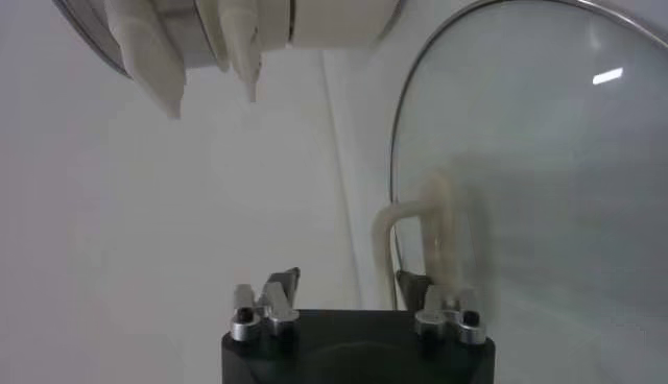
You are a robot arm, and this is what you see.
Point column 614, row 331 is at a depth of 6.0 inches.
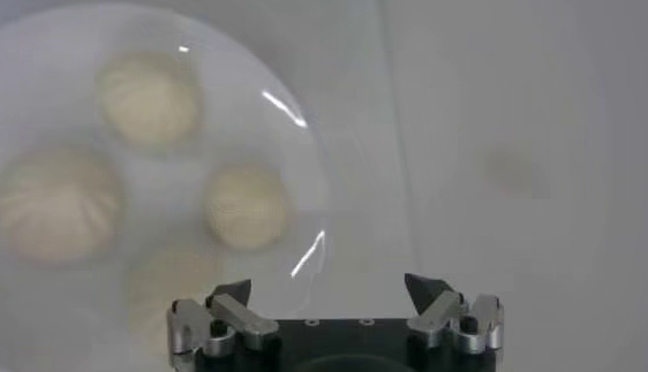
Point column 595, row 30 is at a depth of 14.8 inches.
